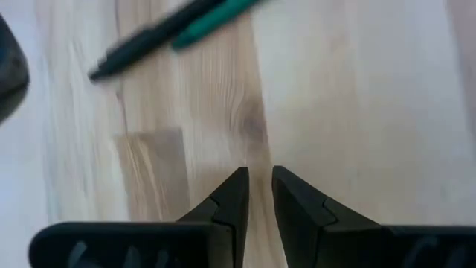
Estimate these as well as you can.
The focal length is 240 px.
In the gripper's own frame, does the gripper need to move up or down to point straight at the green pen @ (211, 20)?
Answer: up
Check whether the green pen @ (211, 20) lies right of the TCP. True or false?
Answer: false
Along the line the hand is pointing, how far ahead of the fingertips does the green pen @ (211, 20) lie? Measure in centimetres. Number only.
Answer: 3.6
